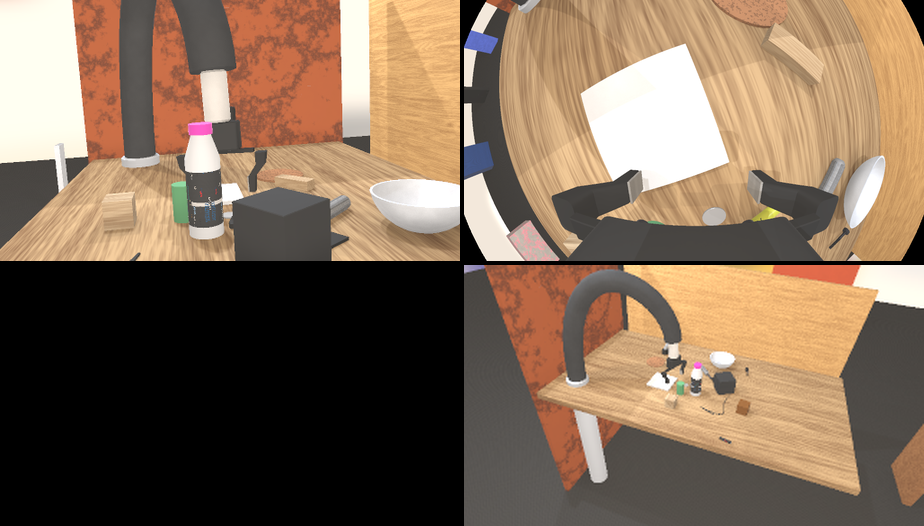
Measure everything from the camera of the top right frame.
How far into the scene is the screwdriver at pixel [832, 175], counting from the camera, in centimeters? Depth: 12.1 cm.
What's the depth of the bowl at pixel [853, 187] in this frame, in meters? Somewhere near 0.115 m.
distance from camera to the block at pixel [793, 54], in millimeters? Somewhere near 103 mm.
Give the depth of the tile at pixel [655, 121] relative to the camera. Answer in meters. It's 0.115 m away.
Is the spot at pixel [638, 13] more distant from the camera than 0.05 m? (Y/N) Y.
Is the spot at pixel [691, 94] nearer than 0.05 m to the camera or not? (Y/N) N.
